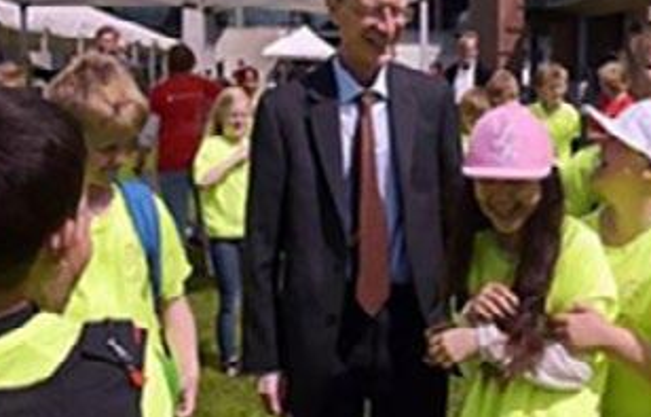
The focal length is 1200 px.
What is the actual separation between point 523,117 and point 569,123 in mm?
5965

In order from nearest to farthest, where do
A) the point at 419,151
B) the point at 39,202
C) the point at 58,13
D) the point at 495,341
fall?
the point at 39,202, the point at 495,341, the point at 419,151, the point at 58,13

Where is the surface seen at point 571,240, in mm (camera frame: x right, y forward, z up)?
(592, 2857, -77)

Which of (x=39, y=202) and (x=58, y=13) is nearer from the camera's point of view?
(x=39, y=202)

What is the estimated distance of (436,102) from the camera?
3.51 meters

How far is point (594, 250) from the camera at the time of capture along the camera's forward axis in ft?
9.38

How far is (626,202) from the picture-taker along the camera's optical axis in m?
3.04

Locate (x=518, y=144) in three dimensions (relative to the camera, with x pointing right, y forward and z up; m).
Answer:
(0.46, 2.83, 0.15)

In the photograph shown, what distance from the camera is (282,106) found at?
344 cm

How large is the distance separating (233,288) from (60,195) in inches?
230

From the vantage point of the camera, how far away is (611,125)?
9.73ft

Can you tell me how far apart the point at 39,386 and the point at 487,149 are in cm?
150

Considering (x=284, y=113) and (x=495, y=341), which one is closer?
(x=495, y=341)

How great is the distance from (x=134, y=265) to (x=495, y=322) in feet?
3.20

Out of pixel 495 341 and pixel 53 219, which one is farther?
pixel 495 341

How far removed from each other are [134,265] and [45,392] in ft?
5.13

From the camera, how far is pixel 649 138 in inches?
115

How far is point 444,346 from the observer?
2.78m

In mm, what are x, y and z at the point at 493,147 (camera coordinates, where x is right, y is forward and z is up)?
(402, 2854, 146)

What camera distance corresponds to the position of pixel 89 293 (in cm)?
298

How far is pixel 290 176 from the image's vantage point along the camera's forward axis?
135 inches

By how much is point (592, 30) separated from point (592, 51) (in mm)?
1029

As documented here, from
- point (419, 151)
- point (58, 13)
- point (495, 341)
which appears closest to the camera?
point (495, 341)
